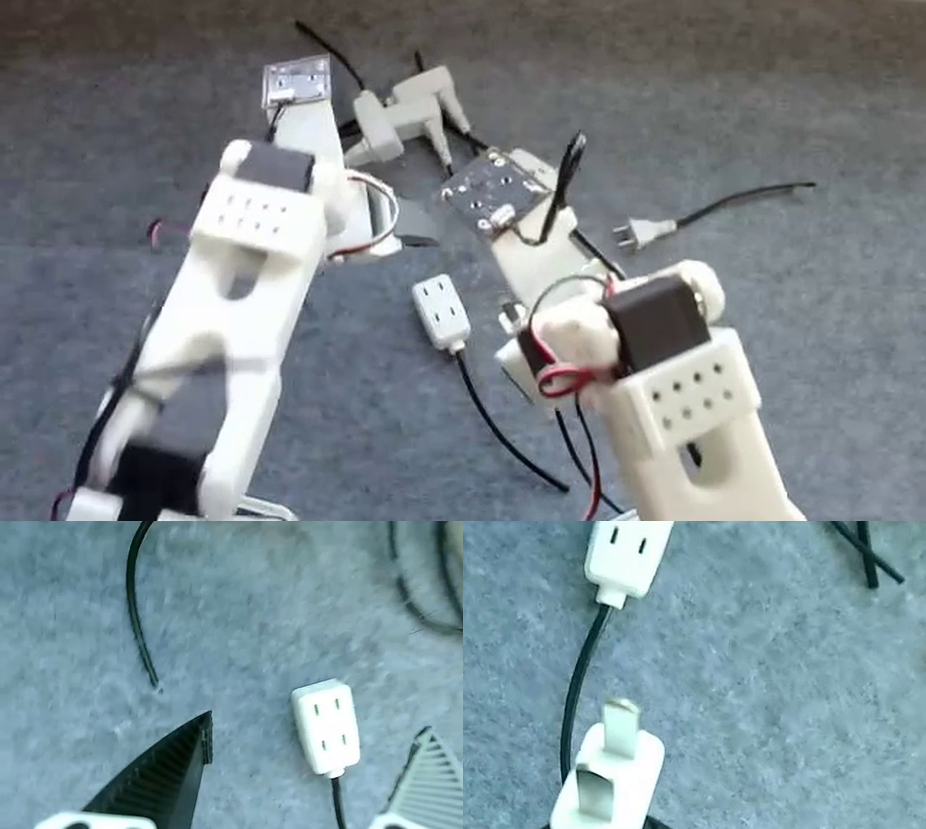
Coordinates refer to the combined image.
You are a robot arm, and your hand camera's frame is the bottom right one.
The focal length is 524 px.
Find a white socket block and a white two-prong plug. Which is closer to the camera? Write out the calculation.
White socket block: pixel (635, 525), depth ≈ 20.5 cm
White two-prong plug: pixel (609, 785), depth ≈ 10.5 cm
Compare the depths: 10.5 < 20.5
Closer to the camera: white two-prong plug
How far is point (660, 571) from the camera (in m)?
0.23
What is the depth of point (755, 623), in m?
0.24
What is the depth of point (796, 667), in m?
0.24
